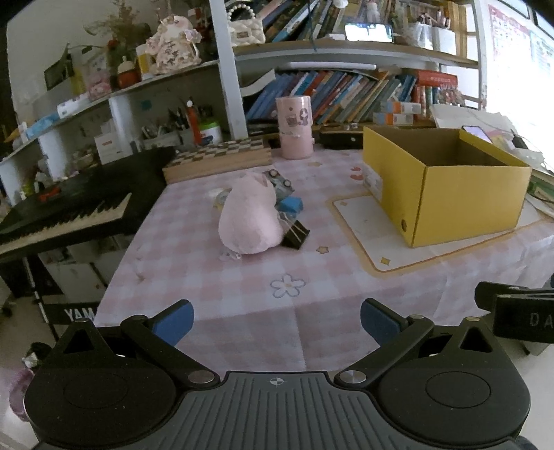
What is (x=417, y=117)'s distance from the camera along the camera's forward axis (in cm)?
76.7

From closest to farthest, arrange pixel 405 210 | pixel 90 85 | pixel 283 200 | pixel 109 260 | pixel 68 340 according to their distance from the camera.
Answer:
1. pixel 68 340
2. pixel 405 210
3. pixel 283 200
4. pixel 90 85
5. pixel 109 260

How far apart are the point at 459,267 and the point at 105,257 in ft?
4.092

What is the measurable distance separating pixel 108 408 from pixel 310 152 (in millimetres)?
682

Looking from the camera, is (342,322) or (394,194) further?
(394,194)

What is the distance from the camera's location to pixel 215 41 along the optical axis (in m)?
0.594

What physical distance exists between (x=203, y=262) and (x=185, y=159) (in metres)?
0.410

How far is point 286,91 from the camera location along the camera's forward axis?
740mm

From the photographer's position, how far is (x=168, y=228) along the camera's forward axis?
1.464ft

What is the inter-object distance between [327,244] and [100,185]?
2.250 ft

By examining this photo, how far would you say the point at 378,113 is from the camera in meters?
0.776

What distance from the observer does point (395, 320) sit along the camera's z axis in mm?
102

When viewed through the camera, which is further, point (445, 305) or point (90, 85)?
point (90, 85)

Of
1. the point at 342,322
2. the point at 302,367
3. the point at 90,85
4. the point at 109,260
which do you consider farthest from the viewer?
the point at 109,260

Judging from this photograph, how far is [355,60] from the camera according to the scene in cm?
75.7

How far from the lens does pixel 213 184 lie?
1.909 feet

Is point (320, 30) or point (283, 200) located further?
point (320, 30)

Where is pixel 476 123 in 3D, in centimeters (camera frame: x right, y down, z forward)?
(63.3, -36.7, 58.5)

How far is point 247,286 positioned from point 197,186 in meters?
0.370

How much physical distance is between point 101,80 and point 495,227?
3.694ft

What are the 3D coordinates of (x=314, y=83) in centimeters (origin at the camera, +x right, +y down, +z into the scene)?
(11.6, -50.3, 73.2)

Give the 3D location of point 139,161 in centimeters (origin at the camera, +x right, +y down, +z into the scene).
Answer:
(-42.7, -23.5, 68.9)

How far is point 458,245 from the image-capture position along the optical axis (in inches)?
12.15
